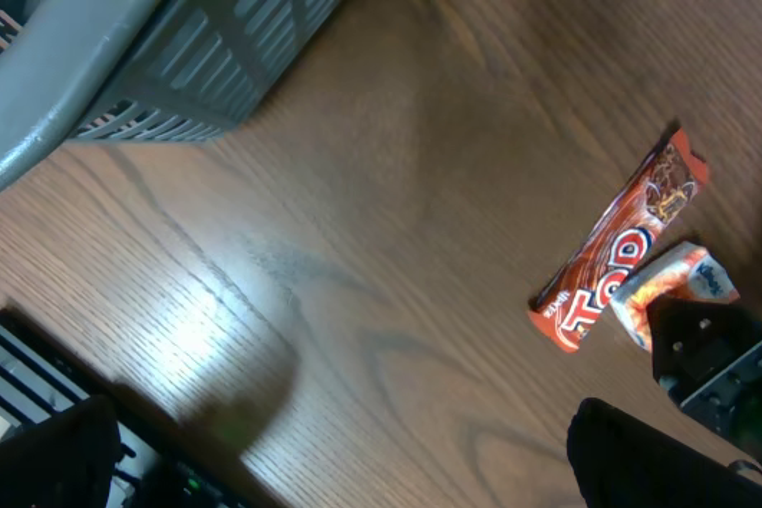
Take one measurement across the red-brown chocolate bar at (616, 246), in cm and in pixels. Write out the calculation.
Actual span ~ 17.0 cm
Edge pixels: (546, 334), (691, 154)
Span in the image = sqrt((691 - 546)**2 + (334 - 154)**2) = 231 px
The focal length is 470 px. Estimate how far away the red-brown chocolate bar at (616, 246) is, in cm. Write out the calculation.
Depth = focal length * actual span / span in the image = 470 * 17.0 / 231 = 34.6 cm
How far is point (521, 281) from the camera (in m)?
0.37
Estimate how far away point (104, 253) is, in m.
0.36
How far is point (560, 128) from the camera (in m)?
0.35
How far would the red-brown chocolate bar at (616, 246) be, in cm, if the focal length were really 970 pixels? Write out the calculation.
Depth = focal length * actual span / span in the image = 970 * 17.0 / 231 = 71.4 cm
